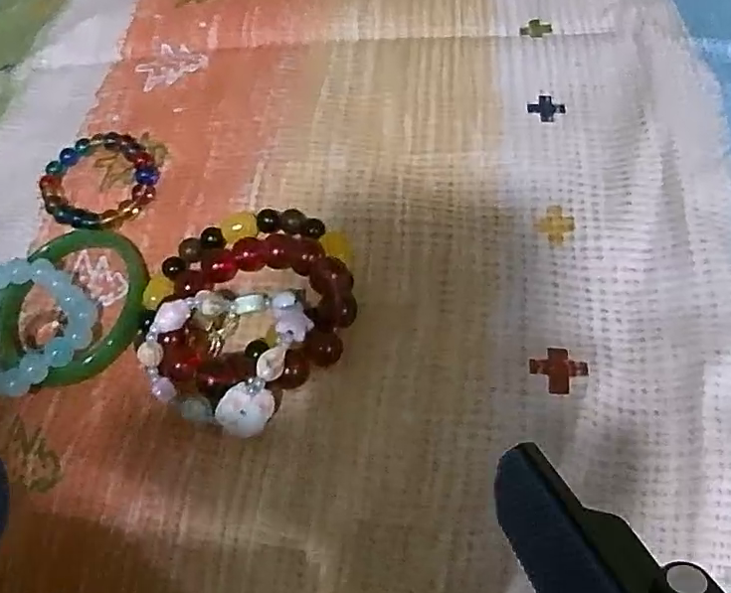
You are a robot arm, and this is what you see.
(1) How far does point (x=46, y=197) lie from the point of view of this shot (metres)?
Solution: 0.269 metres
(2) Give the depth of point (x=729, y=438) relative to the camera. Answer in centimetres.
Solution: 17.0 centimetres
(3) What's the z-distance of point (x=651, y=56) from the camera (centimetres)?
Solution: 25.0 centimetres
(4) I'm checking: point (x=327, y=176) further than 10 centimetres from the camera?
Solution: Yes
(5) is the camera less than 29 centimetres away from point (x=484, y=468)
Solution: Yes
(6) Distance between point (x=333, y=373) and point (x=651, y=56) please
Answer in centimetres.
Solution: 20.7 centimetres
